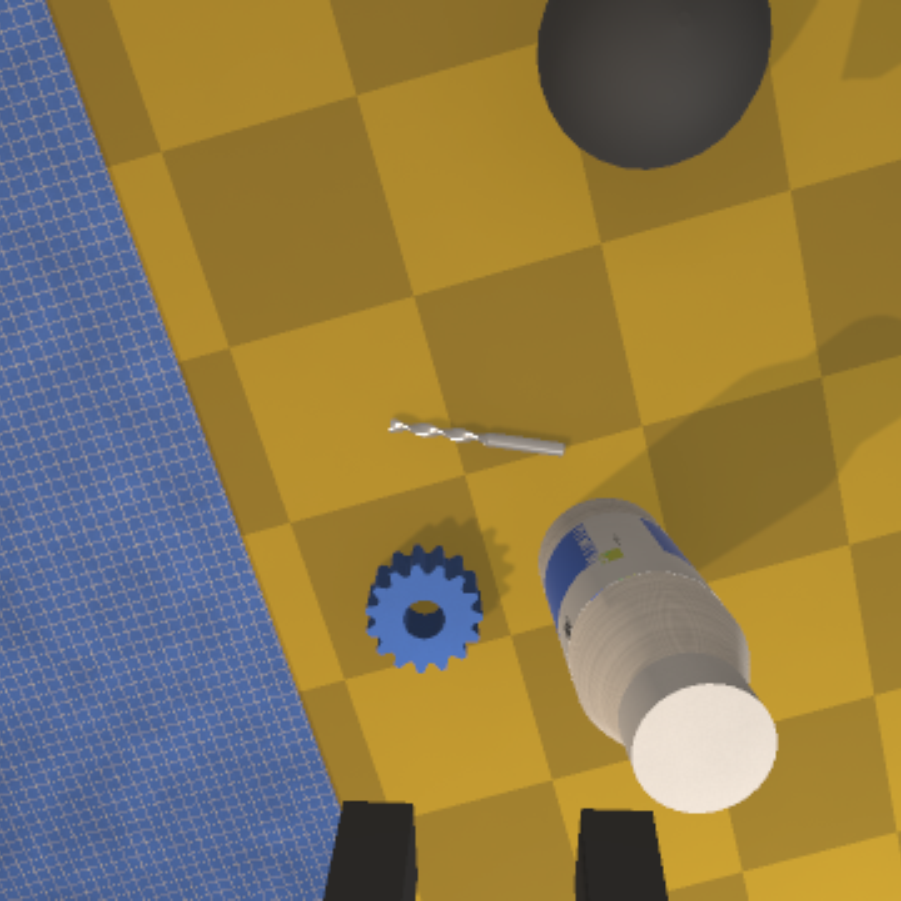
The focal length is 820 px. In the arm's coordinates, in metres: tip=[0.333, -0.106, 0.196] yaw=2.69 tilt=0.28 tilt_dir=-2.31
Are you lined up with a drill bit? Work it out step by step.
Drill bit: pixel (484, 439)
Spot straight below the gripper: (457, 463)
Offset right in the image ≈ 0.008 m
Offset up in the image ≈ 0.008 m
Image right, in the arm's axes = (cos(yaw), sin(yaw)) = (cos(2.69), sin(2.69)) = (-0.900, 0.436)
Image up, in the arm's axes = (-sin(yaw), cos(yaw)) = (-0.436, -0.900)
Move = offset right × image right + offset up × image up = 0.008 × (-0.900, 0.436) + 0.008 × (-0.436, -0.900) = (-0.011, -0.004) m
Target = tip + move = (0.333, -0.106) + (-0.011, -0.004) = (0.322, -0.110) m
Length of the move = √((-0.011)² + (-0.004)²) = 0.012 m
Lined up (within 0.02 m)? 0.012 < 0.02, so yes
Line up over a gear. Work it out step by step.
Gear: pixel (434, 626)
Spot straight below the gripper: (457, 463)
Offset right in the image ≈ -0.007 m
Offset up in the image ≈ -0.050 m
Image right, in the arm's axes = (cos(yaw), sin(yaw)) = (cos(2.69), sin(2.69)) = (-0.900, 0.436)
Image up, in the arm's axes = (-sin(yaw), cos(yaw)) = (-0.436, -0.900)
Move = offset right × image right + offset up × image up = -0.007 × (-0.900, 0.436) + (-0.050) × (-0.436, -0.900) = (0.028, 0.042) m
Target = tip + move = (0.333, -0.106) + (0.028, 0.042) = (0.361, -0.064) m
Length of the move = √(0.028² + 0.042²) = 0.050 m
Already lined up (within 0.02 m)? 0.050 ≥ 0.02, so no
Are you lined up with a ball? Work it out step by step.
Ball: pixel (651, 73)
Spot straight below the gripper: (457, 463)
Offset right in the image ≈ 0.042 m
Offset up in the image ≈ 0.105 m
Image right, in the arm's axes = (cos(yaw), sin(yaw)) = (cos(2.69), sin(2.69)) = (-0.900, 0.436)
Image up, in the arm's axes = (-sin(yaw), cos(yaw)) = (-0.436, -0.900)
Move = offset right × image right + offset up × image up = 0.042 × (-0.900, 0.436) + 0.105 × (-0.436, -0.900) = (-0.084, -0.076) m
Target = tip + move = (0.333, -0.106) + (-0.084, -0.076) = (0.249, -0.182) m
Length of the move = √((-0.084)² + (-0.076)²) = 0.113 m
Lined up (within 0.02 m)? 0.113 ≥ 0.02, so no
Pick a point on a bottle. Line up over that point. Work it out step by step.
Bottle: pixel (656, 656)
Spot straight below the gripper: (457, 463)
Offset right in the image ≈ 0.042 m
Offset up in the image ≈ -0.020 m
Image right, in the arm's axes = (cos(yaw), sin(yaw)) = (cos(2.69), sin(2.69)) = (-0.900, 0.436)
Image up, in the arm's axes = (-sin(yaw), cos(yaw)) = (-0.436, -0.900)
Move = offset right × image right + offset up × image up = 0.042 × (-0.900, 0.436) + (-0.020) × (-0.436, -0.900) = (-0.029, 0.036) m
Target = tip + move = (0.333, -0.106) + (-0.029, 0.036) = (0.304, -0.070) m
Length of the move = √((-0.029)² + 0.036²) = 0.046 m
Already lined up (within 0.02 m)? 0.046 ≥ 0.02, so no
